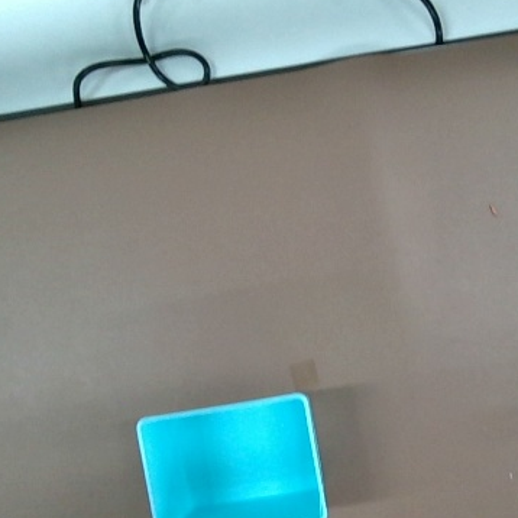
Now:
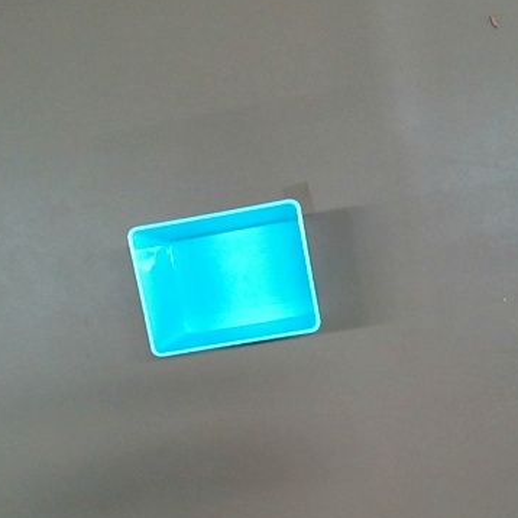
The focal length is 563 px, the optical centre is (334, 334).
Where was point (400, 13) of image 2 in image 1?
[403, 202]
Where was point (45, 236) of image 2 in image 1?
[54, 409]
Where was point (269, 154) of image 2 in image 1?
[277, 332]
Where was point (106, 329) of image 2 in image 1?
[111, 501]
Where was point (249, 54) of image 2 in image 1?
[258, 238]
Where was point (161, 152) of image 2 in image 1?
[171, 330]
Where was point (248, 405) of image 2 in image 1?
out of view
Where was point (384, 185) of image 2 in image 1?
[389, 364]
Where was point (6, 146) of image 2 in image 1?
[20, 322]
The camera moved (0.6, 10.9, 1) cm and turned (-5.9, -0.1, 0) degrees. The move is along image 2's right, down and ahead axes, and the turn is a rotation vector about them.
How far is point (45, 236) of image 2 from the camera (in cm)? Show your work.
In image 1: (54, 409)
Lens distortion: small
With the camera's turn undone = (54, 409) rotated by (5.9, 0.1, 0) degrees = (58, 351)
Disparity in y = 351 − 236 = 115 px
Pixels from centre = 351 − 334 = 17 px
Depth = (focal length × move down − pixels from centre × move ahead) / disparity = (563 × 10.9 − 17 × 1) / 115 = (6136.7 − 17) / 115 = 6119.7 / 115 = 53.2 cm
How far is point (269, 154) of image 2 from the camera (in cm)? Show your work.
In image 1: (277, 332)
Lens distortion: small
With the camera's turn undone = (277, 332) rotated by (5.9, 0.1, 0) degrees = (278, 274)
Disparity in y = 274 − 154 = 120 px
Pixels from centre = 274 − 334 = -60 px
Depth = (focal length × move down − pixels from centre × move ahead) / disparity = (563 × 10.9 − (-60) × 1) / 120 = (6136.7 − (-60)) / 120 = 6196.7 / 120 = 51.6 cm
